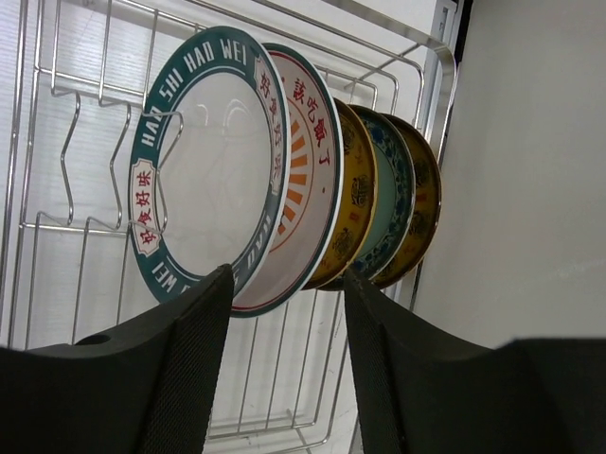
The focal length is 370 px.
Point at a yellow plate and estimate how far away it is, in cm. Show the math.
Pixel: (356, 210)
Opposite edges: (334, 278), (360, 121)
Size in the image = sqrt((360 - 334)^2 + (278 - 121)^2) = 159 px
Real size ≈ 10.8 cm
Depth = focal length * real size / size in the image = 370 * 10.8 / 159 = 25.1 cm
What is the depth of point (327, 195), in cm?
20.2
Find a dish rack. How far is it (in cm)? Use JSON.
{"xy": [91, 56], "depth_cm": 28.1}
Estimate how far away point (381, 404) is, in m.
0.08
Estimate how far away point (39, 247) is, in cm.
28.8
